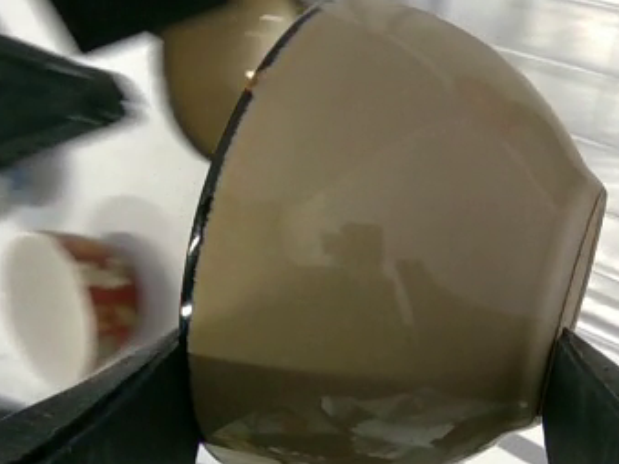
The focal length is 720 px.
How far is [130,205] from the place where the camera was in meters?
0.556

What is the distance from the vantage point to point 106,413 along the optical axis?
0.331 feet

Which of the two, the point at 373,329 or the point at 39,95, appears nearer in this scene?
the point at 373,329

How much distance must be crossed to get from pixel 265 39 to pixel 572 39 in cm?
18.2

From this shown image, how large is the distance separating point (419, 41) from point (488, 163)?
2.9cm

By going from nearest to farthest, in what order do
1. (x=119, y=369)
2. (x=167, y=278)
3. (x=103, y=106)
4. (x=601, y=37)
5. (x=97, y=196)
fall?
(x=119, y=369)
(x=103, y=106)
(x=601, y=37)
(x=167, y=278)
(x=97, y=196)

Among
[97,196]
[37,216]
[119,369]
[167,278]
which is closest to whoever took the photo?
[119,369]

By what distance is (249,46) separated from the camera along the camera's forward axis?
0.429 m

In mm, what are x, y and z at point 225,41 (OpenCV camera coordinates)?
(-47, -110, 427)

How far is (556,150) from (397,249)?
0.039 metres

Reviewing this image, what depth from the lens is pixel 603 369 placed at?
11.0cm

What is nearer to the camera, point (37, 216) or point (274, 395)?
point (274, 395)

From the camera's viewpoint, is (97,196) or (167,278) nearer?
(167,278)

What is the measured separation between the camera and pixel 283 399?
123 mm

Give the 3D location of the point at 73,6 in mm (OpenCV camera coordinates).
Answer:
(-90, -87, 291)

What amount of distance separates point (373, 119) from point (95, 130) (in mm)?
109

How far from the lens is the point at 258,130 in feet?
0.400

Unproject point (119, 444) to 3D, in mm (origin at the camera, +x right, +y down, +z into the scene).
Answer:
(-27, 30, 104)

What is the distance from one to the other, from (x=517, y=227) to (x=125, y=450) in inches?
2.84

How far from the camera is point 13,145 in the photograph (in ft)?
0.694

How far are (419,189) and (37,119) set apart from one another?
0.128 meters

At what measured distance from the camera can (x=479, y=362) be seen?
4.83 inches

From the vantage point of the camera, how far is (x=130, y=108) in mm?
203
